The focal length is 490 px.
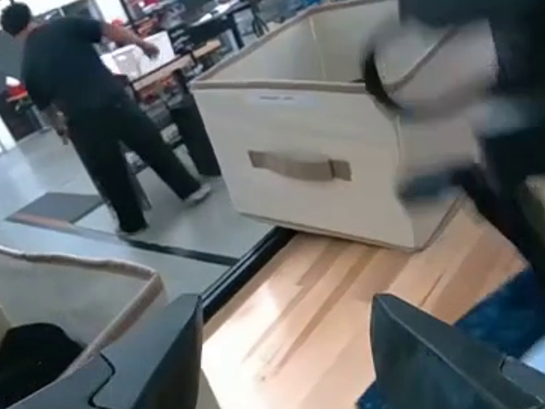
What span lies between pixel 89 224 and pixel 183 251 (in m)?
1.41

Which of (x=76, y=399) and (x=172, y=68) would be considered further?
(x=172, y=68)

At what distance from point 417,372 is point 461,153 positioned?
22.30 inches

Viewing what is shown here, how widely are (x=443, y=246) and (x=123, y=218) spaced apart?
10.024 feet

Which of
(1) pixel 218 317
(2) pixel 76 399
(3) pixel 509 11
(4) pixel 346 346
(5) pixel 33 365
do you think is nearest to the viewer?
(2) pixel 76 399

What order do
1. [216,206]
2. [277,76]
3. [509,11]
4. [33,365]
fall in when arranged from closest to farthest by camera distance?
[509,11], [33,365], [277,76], [216,206]

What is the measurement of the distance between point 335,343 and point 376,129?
0.709 ft

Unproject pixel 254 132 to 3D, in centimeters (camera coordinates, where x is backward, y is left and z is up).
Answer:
(-61.2, 2.3, 8.9)

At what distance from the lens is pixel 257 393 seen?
461 millimetres

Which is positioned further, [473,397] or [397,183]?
[397,183]

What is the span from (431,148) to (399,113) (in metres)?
0.09

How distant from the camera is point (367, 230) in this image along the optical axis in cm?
59.2

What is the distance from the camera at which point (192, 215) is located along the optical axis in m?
3.35

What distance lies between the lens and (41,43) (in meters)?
2.92

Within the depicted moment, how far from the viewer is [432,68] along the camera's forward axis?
503mm

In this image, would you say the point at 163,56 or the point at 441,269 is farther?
the point at 163,56

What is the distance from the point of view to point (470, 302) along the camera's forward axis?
0.47 meters

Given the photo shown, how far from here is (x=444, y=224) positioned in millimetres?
593

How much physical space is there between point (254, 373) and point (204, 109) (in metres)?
0.35

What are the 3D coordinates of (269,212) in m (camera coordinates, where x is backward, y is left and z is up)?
(-0.694, 0.005, -0.011)

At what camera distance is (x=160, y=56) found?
3795mm

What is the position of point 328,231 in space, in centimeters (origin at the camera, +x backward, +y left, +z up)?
(-64.0, -7.2, -3.6)

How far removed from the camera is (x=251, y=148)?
0.64 meters
